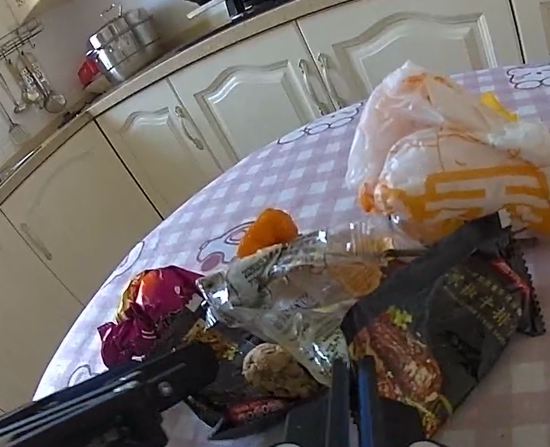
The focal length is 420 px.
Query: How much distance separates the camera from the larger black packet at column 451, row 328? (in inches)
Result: 4.9 inches.
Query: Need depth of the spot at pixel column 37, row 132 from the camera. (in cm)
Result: 160.2 centimeters.
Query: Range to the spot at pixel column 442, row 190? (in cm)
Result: 13.9 centimeters.
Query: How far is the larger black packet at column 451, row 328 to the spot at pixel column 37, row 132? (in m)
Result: 1.905 meters.
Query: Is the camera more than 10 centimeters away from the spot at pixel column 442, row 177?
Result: Yes.
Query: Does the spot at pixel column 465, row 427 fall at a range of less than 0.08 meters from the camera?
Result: No.
